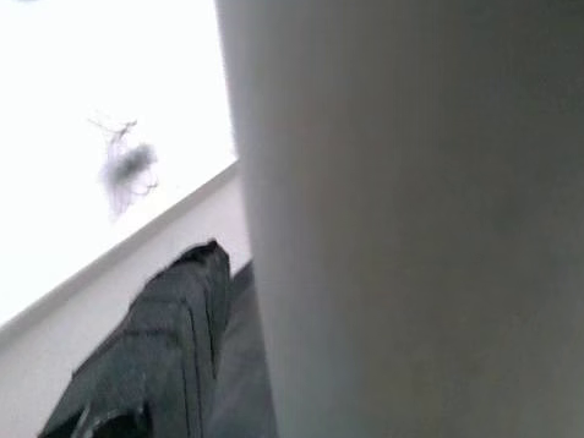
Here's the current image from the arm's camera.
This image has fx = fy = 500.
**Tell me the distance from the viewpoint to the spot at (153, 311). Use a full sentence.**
The distance between the lens and the spot at (153, 311) is 0.09 metres.

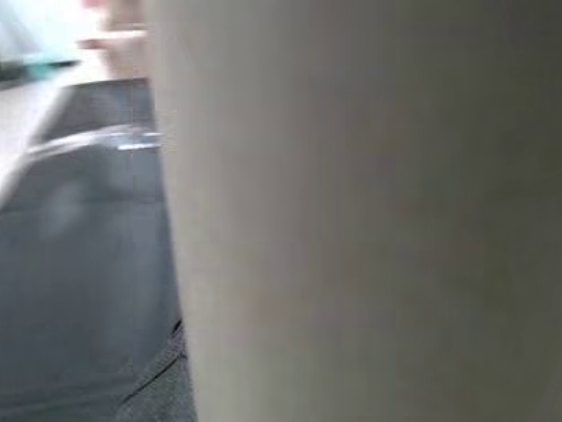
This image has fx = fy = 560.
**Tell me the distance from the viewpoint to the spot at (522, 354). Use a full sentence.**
The distance between the lens and the spot at (522, 354) is 0.05 metres.

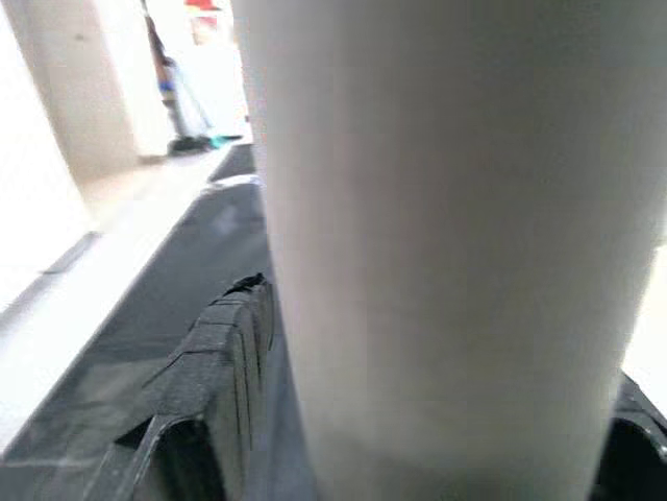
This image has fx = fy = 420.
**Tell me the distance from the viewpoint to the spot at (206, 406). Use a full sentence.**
The distance between the lens and the spot at (206, 406) is 0.06 metres.

